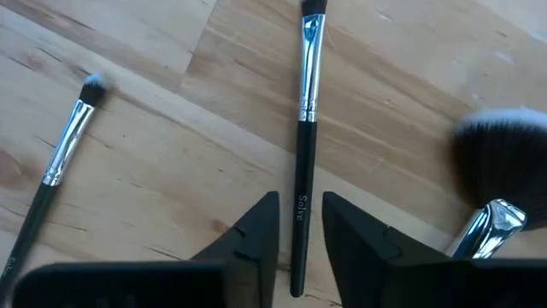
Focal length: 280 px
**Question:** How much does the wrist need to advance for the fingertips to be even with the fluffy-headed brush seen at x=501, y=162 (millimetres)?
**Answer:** 10 mm in the pointing direction.

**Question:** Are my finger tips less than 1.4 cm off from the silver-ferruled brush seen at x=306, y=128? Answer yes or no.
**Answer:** No

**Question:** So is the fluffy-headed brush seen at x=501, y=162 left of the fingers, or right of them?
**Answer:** Pretty sure it's right.

